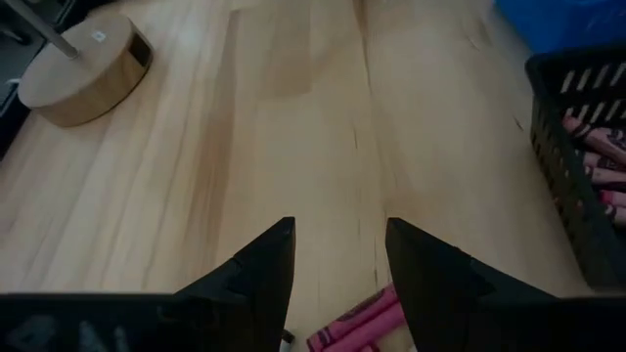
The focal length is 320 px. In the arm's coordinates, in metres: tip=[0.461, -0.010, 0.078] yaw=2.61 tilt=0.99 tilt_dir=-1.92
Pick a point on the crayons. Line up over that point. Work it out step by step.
Crayons: pixel (357, 318)
Spot straight below the gripper: (373, 292)
Gap right in the picture ≈ -0.009 m
Gap up in the picture ≈ -0.013 m
Picture right, in the arm's axes = (cos(yaw), sin(yaw)) = (cos(2.61), sin(2.61)) = (-0.862, 0.507)
Picture up, in the arm's axes = (-sin(yaw), cos(yaw)) = (-0.507, -0.862)
Move = gap right · picture right + gap up · picture up = -0.009 · (-0.862, 0.507) + (-0.013) · (-0.507, -0.862) = (0.014, 0.007) m
New position = tip + move = (0.461, -0.010) + (0.014, 0.007) = (0.475, -0.003) m
Distance to move = √(0.014² + 0.007²) = 0.016 m
Lined up already (within 0.02 m)? 0.016 < 0.02, so yes
